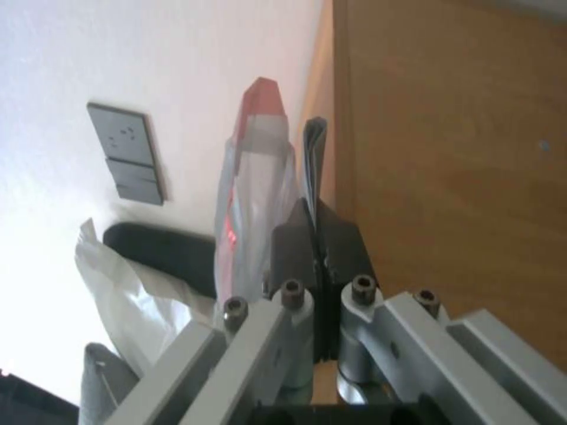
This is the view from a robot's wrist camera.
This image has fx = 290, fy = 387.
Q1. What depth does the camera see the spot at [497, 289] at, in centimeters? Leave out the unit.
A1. 15.0

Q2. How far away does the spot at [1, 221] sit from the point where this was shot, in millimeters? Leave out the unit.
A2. 686

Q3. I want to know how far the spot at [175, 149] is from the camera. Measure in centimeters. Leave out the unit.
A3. 49.1

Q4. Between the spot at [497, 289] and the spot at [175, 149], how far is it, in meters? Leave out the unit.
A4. 0.468

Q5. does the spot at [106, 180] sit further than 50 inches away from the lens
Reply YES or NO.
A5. NO

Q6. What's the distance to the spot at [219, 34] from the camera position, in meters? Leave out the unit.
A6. 0.359

